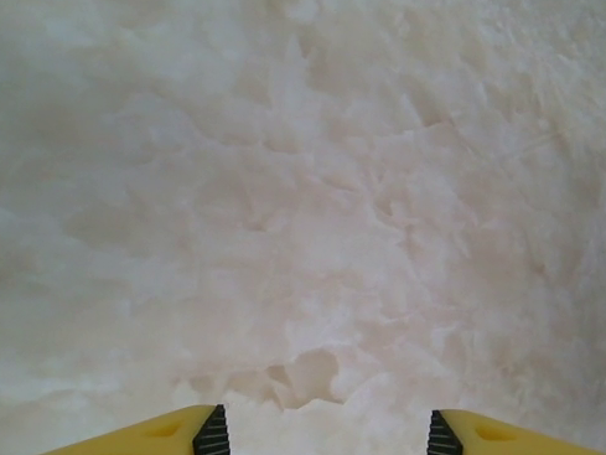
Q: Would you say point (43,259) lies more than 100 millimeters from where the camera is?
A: Yes
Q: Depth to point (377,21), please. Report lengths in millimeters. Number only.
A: 320
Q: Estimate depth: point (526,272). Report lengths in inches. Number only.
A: 13.6
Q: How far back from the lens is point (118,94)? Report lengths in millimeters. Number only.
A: 217
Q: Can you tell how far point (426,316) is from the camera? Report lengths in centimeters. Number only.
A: 28.3
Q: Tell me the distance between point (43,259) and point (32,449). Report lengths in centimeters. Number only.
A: 6.7
